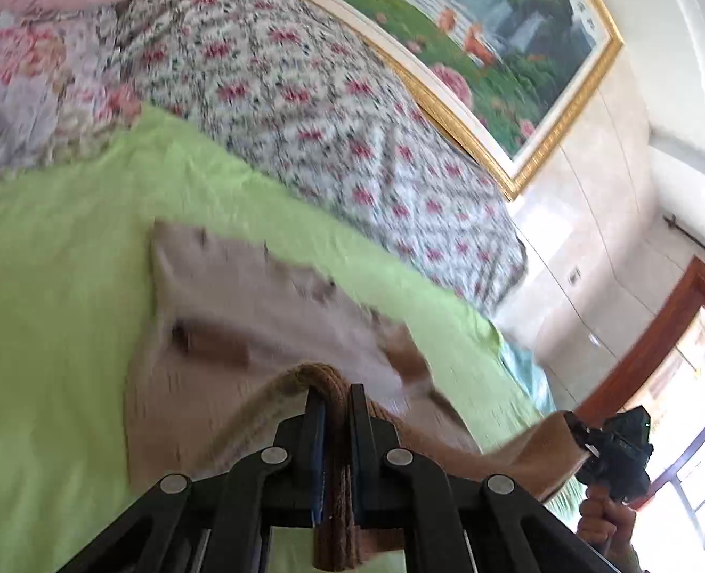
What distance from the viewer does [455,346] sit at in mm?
808

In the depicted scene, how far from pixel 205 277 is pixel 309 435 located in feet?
1.100

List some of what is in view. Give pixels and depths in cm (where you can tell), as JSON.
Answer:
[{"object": "floral quilt", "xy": [301, 93], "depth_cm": 54.1}, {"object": "green bedsheet", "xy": [23, 348]}, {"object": "brown hem", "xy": [338, 508]}, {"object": "framed painting", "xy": [476, 19]}, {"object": "small beige knit sweater", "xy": [258, 316], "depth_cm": 38.1}]

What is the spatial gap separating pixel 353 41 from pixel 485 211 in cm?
59.9

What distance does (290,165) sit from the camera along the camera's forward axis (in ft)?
2.036

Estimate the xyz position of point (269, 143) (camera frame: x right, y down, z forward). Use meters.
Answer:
(-0.159, -0.282, 0.588)

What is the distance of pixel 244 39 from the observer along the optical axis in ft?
1.471

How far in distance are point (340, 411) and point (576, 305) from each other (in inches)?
81.14

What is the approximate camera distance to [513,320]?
1531 mm

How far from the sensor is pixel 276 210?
623 millimetres

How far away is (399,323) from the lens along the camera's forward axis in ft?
2.148

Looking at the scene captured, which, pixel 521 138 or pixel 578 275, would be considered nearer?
pixel 521 138

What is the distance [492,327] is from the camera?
106.9 centimetres

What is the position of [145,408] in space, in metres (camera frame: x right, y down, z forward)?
(-0.157, 0.091, 0.201)

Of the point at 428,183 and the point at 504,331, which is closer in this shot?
the point at 428,183

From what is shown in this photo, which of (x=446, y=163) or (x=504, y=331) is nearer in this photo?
(x=446, y=163)

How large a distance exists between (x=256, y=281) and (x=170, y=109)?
0.394 meters

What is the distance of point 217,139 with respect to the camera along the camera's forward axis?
0.552m
